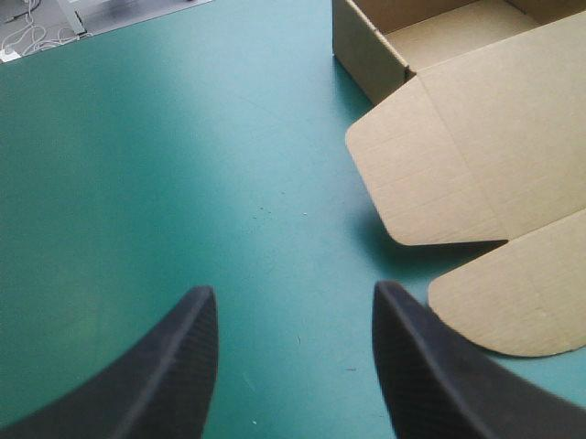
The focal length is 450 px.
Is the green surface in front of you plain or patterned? Plain, with small specks
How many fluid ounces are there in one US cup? There are 8 fluid ounces in one US cup.
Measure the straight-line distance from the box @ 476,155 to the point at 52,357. 41.5cm.
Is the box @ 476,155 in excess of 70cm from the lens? No.
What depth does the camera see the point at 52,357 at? 40.9cm.
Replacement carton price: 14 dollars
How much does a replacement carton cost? A replacement carton costs 14 dollars.
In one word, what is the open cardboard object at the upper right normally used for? Packaging
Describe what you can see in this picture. An open brown cardboard box with its flaps spread out sits at the right of a green tabletop, with two blurry dark gripper fingers in the foreground.
